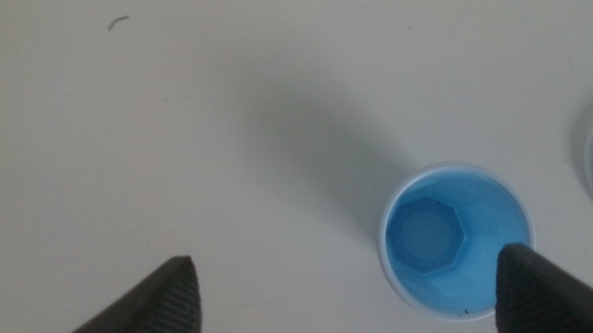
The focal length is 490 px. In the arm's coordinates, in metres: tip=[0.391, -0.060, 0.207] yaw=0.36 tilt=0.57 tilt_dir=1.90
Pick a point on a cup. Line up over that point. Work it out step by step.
Cup: at (455, 216)
Where the gripper would land: (344, 265)
Offset right in the image ≈ 0.068 m
Offset up in the image ≈ 0.027 m
Image right, in the arm's axes = (cos(yaw), sin(yaw)) = (cos(0.36), sin(0.36)) = (0.936, 0.352)
Image up, in the arm's axes = (-sin(yaw), cos(yaw)) = (-0.352, 0.936)
Move = offset right · image right + offset up · image up = 0.068 · (0.936, 0.352) + 0.027 · (-0.352, 0.936) = (0.054, 0.049) m
Goal = tip + move = (0.391, -0.060) + (0.054, 0.049) = (0.445, -0.011) m
Length of the move = √(0.054² + 0.049²) = 0.073 m
Lined up before the move (within 0.02 m)? 0.073 ≥ 0.02, so no
